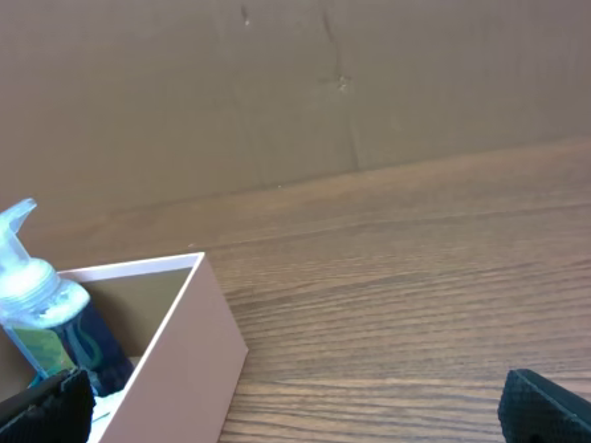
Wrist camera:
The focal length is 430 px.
The bottle at [48, 316] lies to the gripper's left.
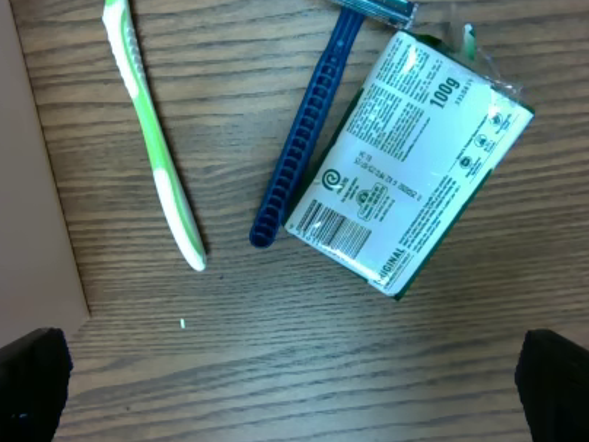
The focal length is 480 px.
The blue razor at [363, 0] lies to the gripper's right.
